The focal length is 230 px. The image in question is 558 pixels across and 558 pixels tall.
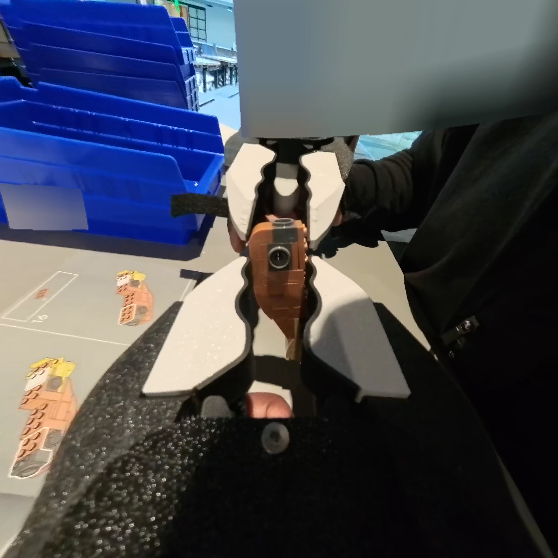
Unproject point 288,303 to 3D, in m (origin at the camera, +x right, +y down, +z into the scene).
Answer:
(0.005, 0.014, 0.136)

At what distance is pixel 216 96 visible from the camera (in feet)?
4.614

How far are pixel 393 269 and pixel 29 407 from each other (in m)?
0.364

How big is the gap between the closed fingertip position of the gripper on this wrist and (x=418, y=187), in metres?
0.292

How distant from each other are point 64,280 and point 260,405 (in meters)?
0.220

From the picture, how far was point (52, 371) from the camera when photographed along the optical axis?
156mm

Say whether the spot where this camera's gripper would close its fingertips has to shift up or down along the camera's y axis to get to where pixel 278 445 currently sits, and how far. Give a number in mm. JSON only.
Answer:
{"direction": "down", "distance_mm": 48}

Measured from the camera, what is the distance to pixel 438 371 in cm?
6.7

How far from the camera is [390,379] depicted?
6.5 cm

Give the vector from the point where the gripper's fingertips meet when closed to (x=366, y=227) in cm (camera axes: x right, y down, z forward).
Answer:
(13.5, -6.8, 21.6)

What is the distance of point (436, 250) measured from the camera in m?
0.258

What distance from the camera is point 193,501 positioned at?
1.61 inches

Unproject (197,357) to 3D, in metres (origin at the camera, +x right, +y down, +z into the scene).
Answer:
(-0.024, 0.024, 0.070)

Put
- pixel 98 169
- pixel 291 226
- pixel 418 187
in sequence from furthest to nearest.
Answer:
1. pixel 418 187
2. pixel 98 169
3. pixel 291 226

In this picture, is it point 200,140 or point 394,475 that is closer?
point 394,475

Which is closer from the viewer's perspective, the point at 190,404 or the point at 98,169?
the point at 190,404

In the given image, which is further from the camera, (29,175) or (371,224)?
(371,224)

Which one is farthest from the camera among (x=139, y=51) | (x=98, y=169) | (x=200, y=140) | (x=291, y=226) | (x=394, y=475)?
(x=139, y=51)

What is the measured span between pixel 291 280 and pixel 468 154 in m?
0.246

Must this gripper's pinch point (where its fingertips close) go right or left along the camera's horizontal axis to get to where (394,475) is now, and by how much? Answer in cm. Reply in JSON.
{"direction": "right", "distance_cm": 2.3}

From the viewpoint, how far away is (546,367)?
148mm

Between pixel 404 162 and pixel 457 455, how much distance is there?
0.374 meters

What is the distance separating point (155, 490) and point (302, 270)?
103 mm

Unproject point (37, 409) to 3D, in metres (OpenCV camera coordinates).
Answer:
(-0.144, 0.077, 0.139)

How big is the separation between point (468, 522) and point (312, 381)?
40 millimetres

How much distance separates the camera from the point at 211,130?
1.199ft

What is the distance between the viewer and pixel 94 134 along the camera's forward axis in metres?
0.359
